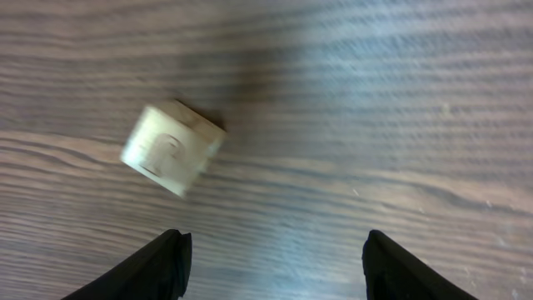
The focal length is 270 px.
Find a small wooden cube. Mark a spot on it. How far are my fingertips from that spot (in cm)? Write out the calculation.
Where the fingertips would meet: pixel (264, 246), depth: about 9.5 cm
Small wooden cube: pixel (175, 142), depth: about 11.5 cm
Forward = object depth - fingertip depth = 11.5 - 9.5 = 2.0 cm
Right of the fingertips: about -3.8 cm
Down from the fingertips: about -3.7 cm
Straight-line distance = sqrt(forward^2 + right^2 + down^2) = sqrt(2.0^2 + (-3.8)^2 + (-3.7)^2) = 5.7 cm
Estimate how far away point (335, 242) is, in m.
0.155
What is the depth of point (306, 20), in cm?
12.8
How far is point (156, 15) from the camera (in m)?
0.130
